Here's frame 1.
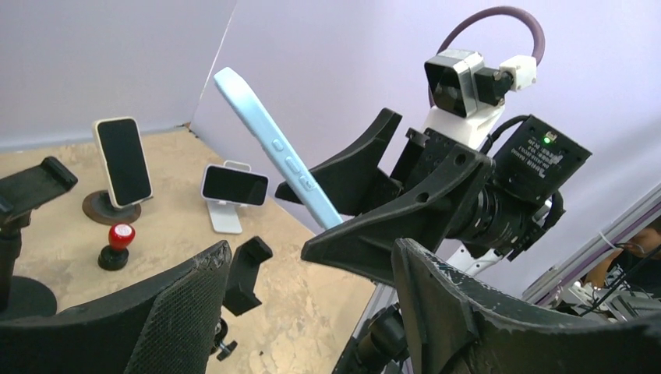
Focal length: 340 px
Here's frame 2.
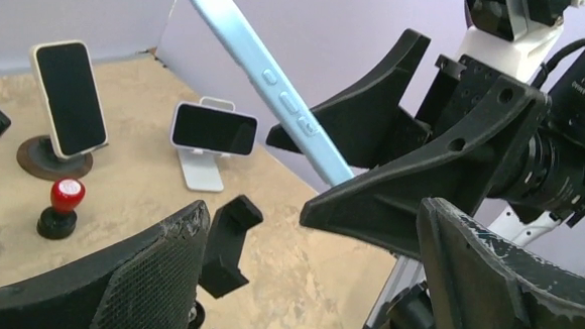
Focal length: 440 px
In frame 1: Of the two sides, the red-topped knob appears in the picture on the left.
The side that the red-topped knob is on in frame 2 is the left.
